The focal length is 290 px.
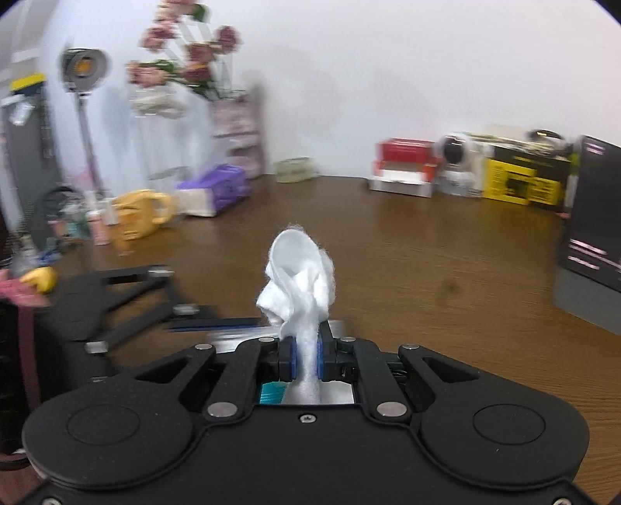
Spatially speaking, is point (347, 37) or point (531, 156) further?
point (347, 37)

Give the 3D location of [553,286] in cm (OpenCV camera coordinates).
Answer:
(29.7, 3.3, 25.0)

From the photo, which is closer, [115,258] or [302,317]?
[302,317]

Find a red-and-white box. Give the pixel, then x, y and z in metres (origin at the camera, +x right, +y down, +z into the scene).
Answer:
[403, 171], at (0.198, -0.177, 0.542)

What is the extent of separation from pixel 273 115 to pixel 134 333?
745mm

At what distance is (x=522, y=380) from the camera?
16.7 cm

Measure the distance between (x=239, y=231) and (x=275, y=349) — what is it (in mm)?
394

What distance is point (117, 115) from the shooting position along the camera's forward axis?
1.11m

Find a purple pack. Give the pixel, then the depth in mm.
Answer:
(217, 188), 535 mm

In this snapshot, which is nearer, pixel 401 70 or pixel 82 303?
pixel 82 303

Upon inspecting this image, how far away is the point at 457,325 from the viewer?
9.30 inches

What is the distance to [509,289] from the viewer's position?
0.27m

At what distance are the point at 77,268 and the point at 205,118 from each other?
0.64 metres

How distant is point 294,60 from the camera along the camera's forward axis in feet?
2.06

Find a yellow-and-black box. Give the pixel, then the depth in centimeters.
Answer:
[520,182], 45.0 centimeters

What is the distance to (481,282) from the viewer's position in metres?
0.28

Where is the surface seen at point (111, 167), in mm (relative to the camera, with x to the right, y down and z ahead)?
(-1133, -533, 1342)

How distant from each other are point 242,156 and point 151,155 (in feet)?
0.89

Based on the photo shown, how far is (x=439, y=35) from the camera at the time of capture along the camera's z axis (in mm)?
432

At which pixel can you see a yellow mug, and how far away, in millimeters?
(143, 213), 501 millimeters

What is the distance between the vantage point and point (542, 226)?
0.38 metres
